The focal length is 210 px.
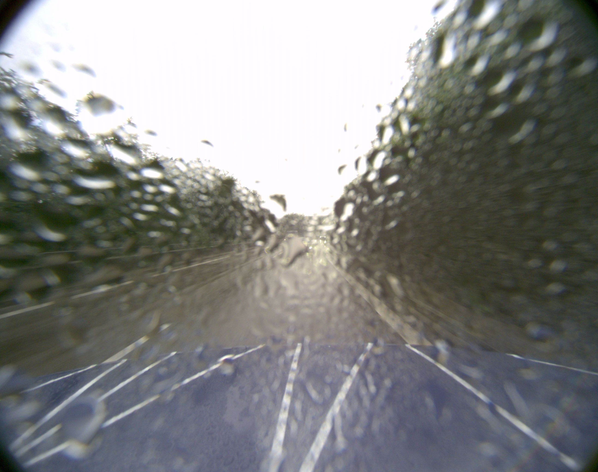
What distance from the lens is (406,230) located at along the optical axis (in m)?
6.88

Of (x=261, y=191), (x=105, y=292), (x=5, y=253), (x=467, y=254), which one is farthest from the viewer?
(x=261, y=191)

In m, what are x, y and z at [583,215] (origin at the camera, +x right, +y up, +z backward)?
(3.37, 0.27, -2.50)

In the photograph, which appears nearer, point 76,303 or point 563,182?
point 563,182

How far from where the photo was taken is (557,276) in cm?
265

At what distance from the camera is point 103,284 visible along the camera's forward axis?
767 cm

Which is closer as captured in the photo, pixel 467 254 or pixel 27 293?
pixel 467 254

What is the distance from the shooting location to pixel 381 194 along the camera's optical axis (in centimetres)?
1070

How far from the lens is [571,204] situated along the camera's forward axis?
2.63 metres

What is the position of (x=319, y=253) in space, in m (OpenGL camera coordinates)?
(1.76, -1.37, -19.54)

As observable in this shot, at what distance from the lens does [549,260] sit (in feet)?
8.96

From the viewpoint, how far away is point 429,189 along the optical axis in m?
6.08

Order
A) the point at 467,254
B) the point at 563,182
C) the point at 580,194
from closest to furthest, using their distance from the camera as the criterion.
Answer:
the point at 580,194, the point at 563,182, the point at 467,254

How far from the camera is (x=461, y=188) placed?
15.6 feet

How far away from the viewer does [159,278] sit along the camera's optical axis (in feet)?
30.1

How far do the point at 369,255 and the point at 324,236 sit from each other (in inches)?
2534

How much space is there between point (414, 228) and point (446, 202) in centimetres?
142

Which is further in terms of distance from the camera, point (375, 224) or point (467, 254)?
point (375, 224)

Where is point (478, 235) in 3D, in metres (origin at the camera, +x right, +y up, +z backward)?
(3.44, 0.05, -4.06)

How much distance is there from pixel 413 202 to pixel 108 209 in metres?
22.7

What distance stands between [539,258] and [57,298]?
1105 cm

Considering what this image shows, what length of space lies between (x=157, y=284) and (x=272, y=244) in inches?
1191

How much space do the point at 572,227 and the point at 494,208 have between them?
4.25 feet
